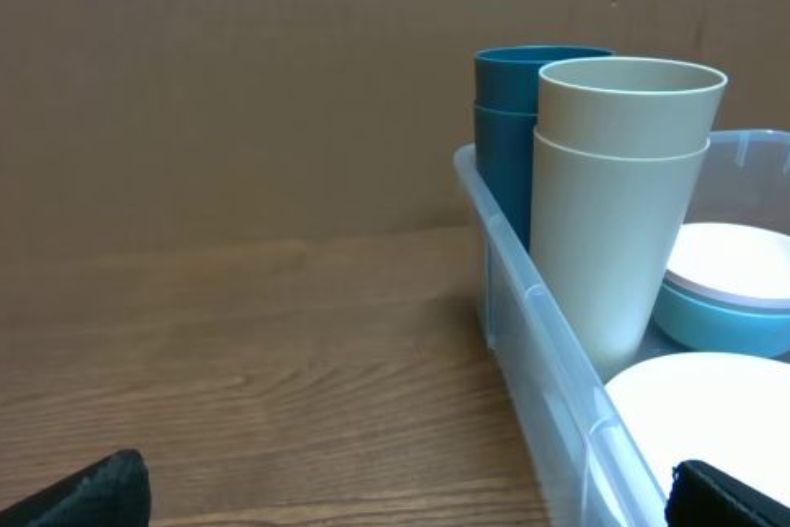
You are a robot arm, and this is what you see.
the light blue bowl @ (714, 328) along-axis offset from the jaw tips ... 23.9cm.
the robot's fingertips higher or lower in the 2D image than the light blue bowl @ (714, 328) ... Lower.
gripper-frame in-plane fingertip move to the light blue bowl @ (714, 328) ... 20.4cm to the right; 10.8cm down.
